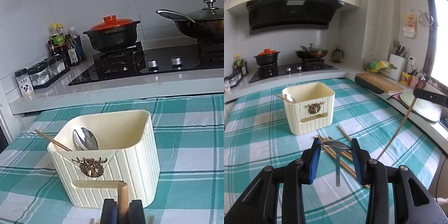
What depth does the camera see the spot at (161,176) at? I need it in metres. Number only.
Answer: 0.455
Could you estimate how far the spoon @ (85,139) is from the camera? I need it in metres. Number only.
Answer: 0.476
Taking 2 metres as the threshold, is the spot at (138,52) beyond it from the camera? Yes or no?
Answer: no
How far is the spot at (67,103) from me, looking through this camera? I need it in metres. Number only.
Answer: 0.886
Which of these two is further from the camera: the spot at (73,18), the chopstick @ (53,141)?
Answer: spot at (73,18)
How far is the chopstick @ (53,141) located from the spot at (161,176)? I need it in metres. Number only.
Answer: 0.209
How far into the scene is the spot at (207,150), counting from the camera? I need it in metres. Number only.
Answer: 0.491
